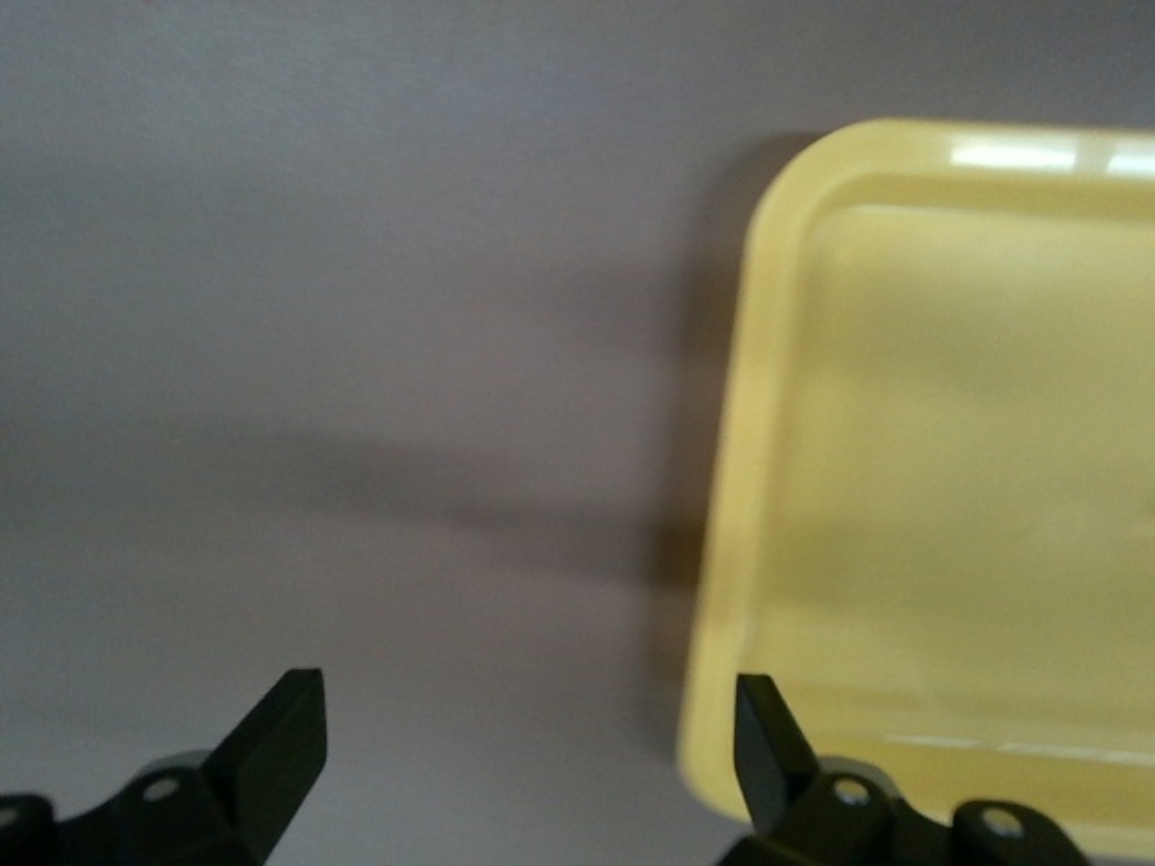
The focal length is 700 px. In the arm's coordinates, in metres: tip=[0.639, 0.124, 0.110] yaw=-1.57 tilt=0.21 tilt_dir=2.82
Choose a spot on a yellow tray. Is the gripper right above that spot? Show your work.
Yellow tray: at (939, 453)
Going straight down, the gripper lands at: (570, 499)
Offset right in the image ≈ 0.136 m
Offset up in the image ≈ 0.020 m
Image right, in the arm's axes = (cos(yaw), sin(yaw)) = (cos(-1.57), sin(-1.57)) = (0.001, -1.000)
Image up, in the arm's axes = (-sin(yaw), cos(yaw)) = (1.000, 0.001)
Move = offset right × image right + offset up × image up = 0.136 × (0.001, -1.000) + 0.020 × (1.000, 0.001) = (0.020, -0.136) m
Target = tip + move = (0.639, 0.124) + (0.020, -0.136) = (0.659, -0.012) m
Distance to move = √(0.020² + (-0.136)²) = 0.137 m
Lined up (within 0.02 m)? 0.137 ≥ 0.02, so no
